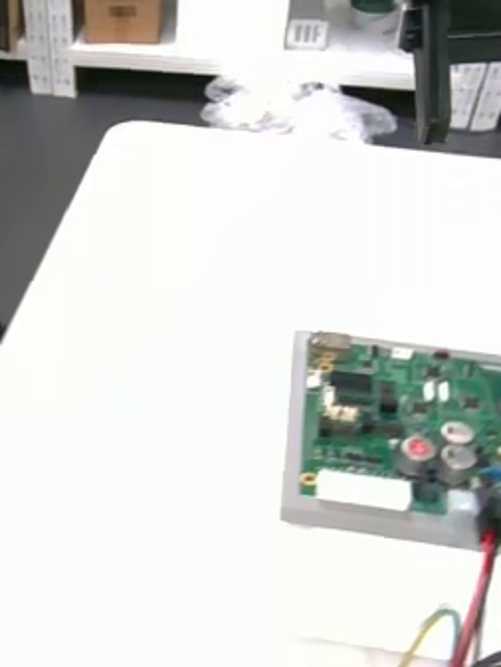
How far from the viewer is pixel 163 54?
2609 millimetres

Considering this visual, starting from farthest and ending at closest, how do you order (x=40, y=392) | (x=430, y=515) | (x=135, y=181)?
(x=135, y=181) → (x=40, y=392) → (x=430, y=515)

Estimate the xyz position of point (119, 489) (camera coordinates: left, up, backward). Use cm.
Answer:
(10.8, -13.0, -63.1)

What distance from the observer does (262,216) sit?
990 millimetres

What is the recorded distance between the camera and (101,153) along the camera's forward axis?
3.568ft

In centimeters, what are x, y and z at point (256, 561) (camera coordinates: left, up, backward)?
(-0.5, -17.7, -59.3)

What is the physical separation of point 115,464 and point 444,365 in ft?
0.918

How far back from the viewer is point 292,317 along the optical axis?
833mm

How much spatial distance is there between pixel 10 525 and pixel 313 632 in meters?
0.247

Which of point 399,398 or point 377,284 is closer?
point 399,398

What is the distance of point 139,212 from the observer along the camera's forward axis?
3.180ft

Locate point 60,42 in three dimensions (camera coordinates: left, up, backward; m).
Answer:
(0.636, 0.970, -2.623)

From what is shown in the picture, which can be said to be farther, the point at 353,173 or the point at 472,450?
the point at 353,173

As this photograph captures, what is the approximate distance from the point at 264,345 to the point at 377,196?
357mm

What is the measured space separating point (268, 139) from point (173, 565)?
74.6 centimetres

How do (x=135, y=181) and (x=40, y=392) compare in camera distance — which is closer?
(x=40, y=392)

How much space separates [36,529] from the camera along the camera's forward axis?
1.938 feet

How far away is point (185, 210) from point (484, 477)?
1.971 feet

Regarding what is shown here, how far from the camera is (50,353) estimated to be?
29.61 inches

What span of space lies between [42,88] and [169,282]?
6.932ft

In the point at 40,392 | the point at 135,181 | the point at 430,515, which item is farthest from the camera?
the point at 135,181

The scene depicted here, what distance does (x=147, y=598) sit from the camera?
556 mm

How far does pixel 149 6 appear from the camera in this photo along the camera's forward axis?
256.6 cm
